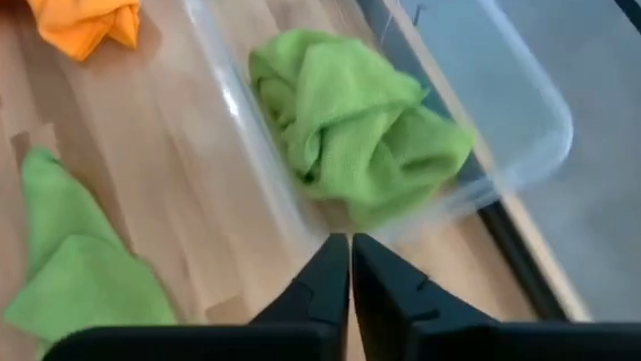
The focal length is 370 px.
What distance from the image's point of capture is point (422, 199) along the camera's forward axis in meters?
0.32

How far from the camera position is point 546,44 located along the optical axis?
1423 millimetres

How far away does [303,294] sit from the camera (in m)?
0.07

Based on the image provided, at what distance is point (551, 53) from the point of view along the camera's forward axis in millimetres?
1411

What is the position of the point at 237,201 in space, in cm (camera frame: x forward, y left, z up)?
(36.6, 8.2, -2.1)

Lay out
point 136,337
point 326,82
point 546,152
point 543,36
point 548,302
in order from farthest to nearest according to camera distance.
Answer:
point 543,36 > point 548,302 > point 326,82 > point 546,152 > point 136,337

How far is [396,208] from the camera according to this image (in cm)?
32.1

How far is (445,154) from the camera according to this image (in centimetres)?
28.6

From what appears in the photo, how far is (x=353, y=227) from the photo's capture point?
1.165 ft

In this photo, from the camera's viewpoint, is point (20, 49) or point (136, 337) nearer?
point (136, 337)

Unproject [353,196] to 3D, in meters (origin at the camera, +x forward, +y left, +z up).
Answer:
(0.261, -0.023, -0.012)

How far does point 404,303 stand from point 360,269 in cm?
2.5

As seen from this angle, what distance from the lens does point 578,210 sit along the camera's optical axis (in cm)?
123.9

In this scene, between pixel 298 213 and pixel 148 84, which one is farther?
pixel 148 84

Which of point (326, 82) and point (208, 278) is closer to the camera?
point (326, 82)

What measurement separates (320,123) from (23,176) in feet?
0.97

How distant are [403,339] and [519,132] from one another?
241mm

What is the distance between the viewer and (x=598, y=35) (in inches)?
56.28

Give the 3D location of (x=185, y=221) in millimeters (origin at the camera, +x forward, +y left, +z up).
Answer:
(361, 133, -41)

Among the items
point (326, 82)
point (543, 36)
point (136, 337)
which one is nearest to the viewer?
point (136, 337)

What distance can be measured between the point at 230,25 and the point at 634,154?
1494mm

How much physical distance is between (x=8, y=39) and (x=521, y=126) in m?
0.54

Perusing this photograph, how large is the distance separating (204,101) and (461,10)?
262 millimetres
